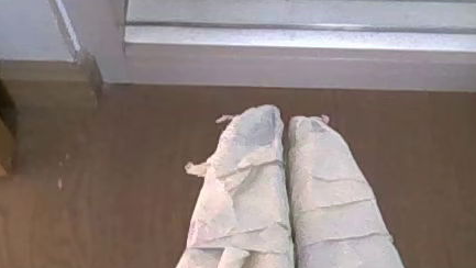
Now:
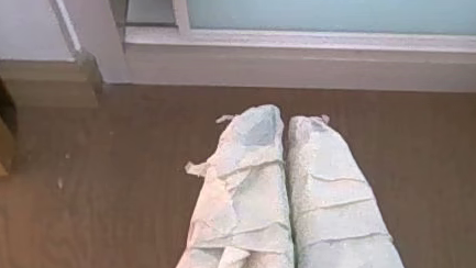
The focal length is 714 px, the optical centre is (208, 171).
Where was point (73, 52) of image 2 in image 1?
[72, 52]
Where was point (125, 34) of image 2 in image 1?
[125, 34]
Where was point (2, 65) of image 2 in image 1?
[2, 65]
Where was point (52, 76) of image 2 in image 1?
[51, 76]
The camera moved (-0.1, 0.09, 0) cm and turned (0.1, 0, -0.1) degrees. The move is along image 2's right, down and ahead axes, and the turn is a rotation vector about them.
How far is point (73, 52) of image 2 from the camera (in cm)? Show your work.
In image 1: (72, 52)
Lens distortion: small
Without the rotation = (72, 52) rotated by (-0.1, 0, 0.1) degrees = (72, 53)
Shift in x = 72 - 73 = -1 px, too small to triangulate
Depth ~ 75.5 cm
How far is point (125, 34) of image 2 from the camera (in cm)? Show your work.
In image 1: (125, 34)
Lens distortion: small
Without the rotation = (125, 34) rotated by (-0.1, 0, 0.1) degrees = (125, 35)
Shift in y = 35 - 34 = 1 px, too small to triangulate
Depth ~ 78.4 cm
